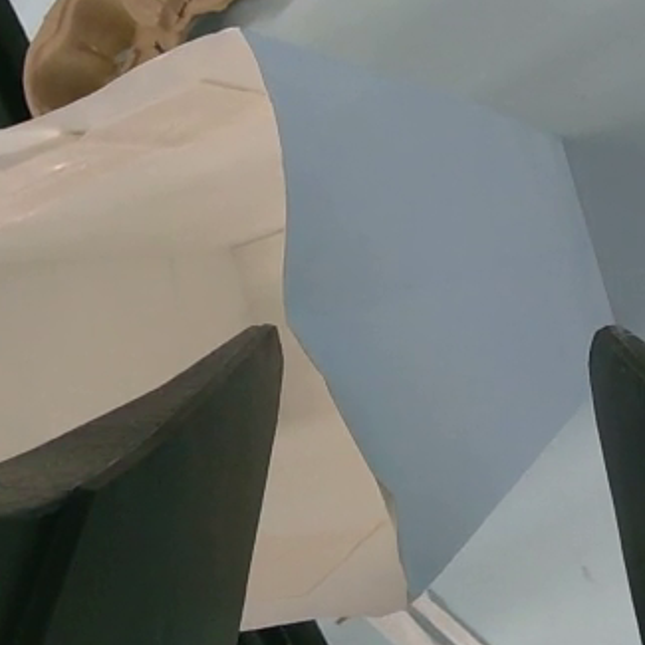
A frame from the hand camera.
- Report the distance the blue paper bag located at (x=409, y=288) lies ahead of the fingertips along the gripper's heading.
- Looks like 1.0 in.
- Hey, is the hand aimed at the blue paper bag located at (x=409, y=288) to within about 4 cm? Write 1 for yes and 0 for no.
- 1
